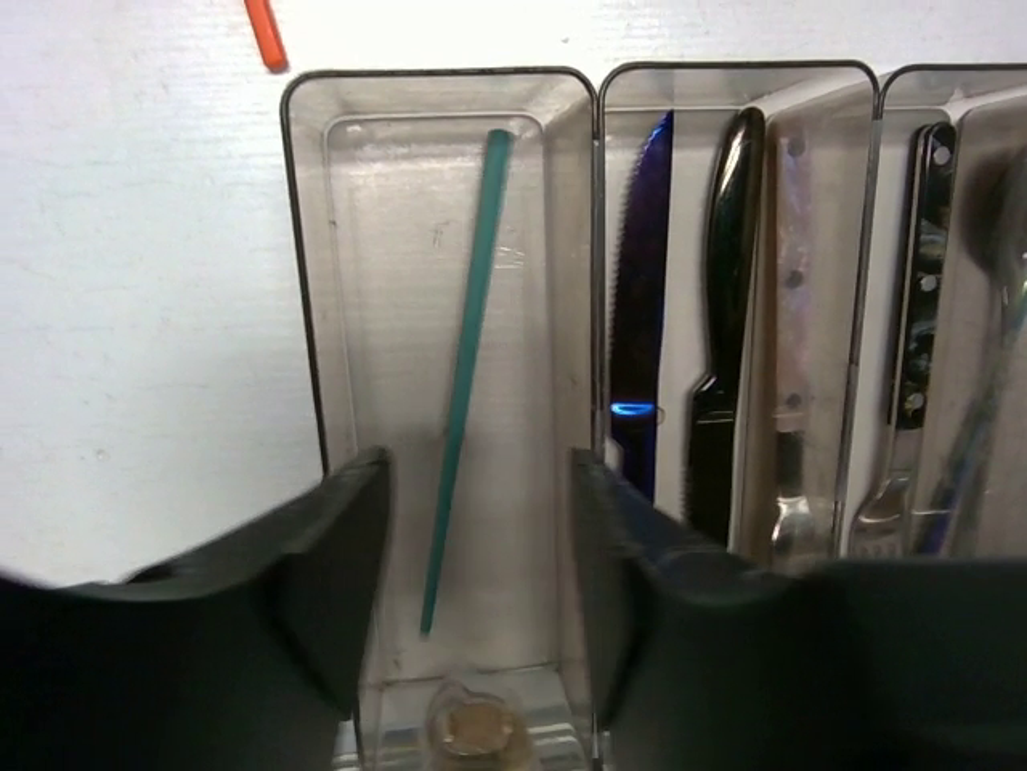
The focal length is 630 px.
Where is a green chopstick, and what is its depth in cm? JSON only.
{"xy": [498, 145], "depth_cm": 21.4}
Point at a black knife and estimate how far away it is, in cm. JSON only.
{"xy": [729, 256], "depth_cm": 22.9}
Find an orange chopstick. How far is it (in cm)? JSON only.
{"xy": [268, 48], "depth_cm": 19.6}
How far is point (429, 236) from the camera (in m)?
0.219
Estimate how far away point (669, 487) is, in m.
0.256
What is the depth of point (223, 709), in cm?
6.5
